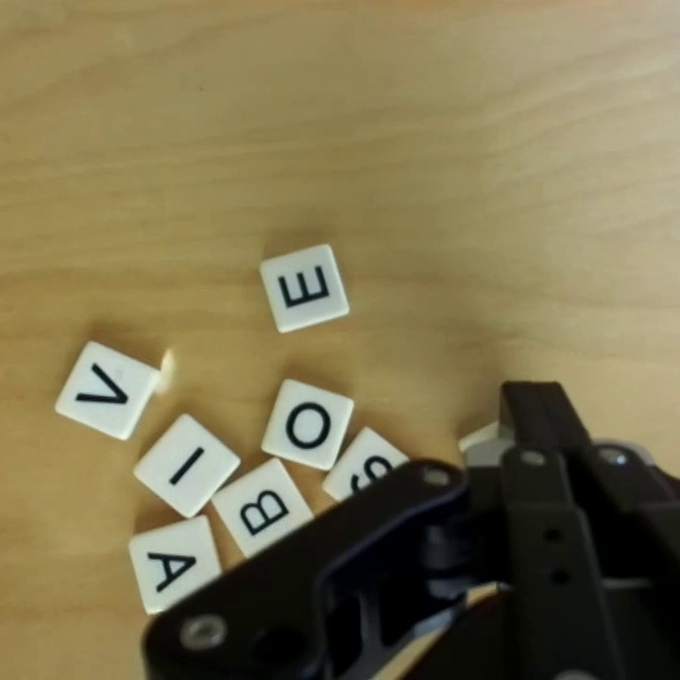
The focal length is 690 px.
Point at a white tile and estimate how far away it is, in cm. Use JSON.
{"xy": [186, 466], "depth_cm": 16.6}
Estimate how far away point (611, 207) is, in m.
0.188
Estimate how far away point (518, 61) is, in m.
0.189
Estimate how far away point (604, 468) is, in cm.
12.5
